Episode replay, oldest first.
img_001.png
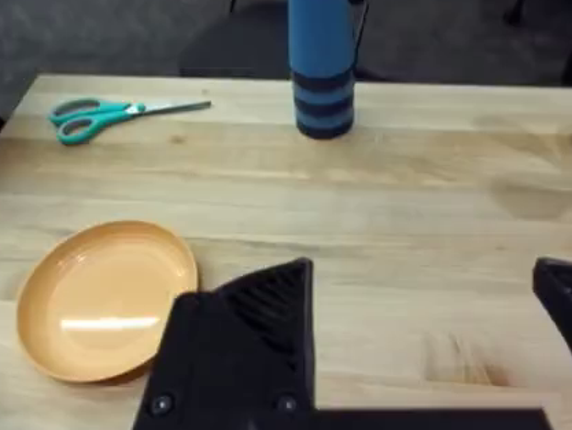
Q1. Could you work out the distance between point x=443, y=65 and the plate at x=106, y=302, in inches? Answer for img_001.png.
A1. They're about 74.4 in apart.

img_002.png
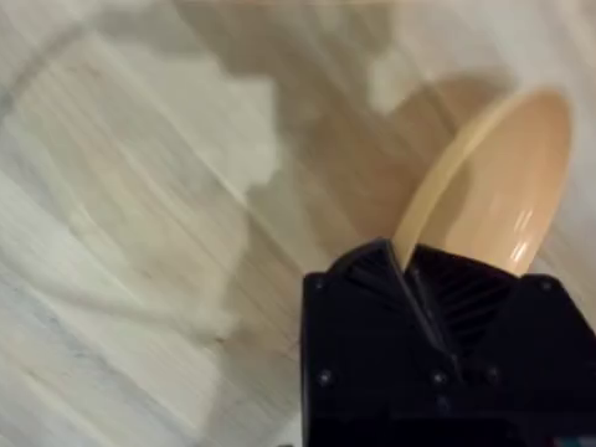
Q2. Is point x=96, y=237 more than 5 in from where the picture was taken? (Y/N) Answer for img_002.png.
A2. Y

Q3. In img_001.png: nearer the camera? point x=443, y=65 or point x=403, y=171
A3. It's point x=403, y=171.

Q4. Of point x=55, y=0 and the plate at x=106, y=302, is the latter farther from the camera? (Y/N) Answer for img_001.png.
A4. N

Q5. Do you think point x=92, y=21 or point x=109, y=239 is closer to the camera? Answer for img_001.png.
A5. Point x=109, y=239 is the nearer one.

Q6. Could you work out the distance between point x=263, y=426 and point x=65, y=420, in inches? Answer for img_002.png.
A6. About 5.5 in.

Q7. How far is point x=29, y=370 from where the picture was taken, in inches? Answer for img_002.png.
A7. Maybe 11.8 in.

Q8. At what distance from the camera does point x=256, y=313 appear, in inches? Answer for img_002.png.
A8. Somewhere near 12.4 in.

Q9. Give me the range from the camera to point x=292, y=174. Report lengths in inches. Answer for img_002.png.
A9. Point x=292, y=174 sits about 11.7 in away.

